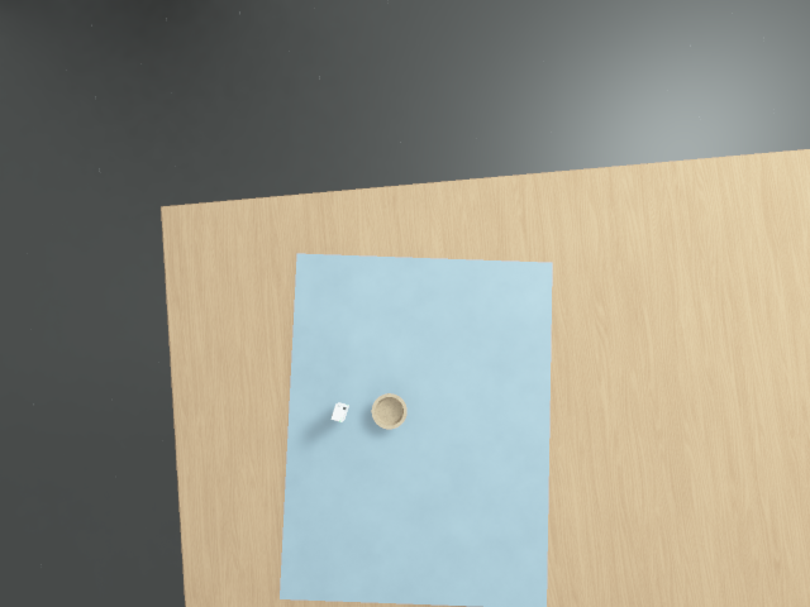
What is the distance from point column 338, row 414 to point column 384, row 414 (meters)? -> approx. 0.08 m
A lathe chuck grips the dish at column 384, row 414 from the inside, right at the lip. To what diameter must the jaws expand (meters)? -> approx. 0.04 m
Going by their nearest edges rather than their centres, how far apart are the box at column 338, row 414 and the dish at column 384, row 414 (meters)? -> approx. 0.03 m
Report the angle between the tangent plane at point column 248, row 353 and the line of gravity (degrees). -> approx. 90 deg
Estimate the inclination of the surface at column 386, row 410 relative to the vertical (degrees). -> approx. 89 deg
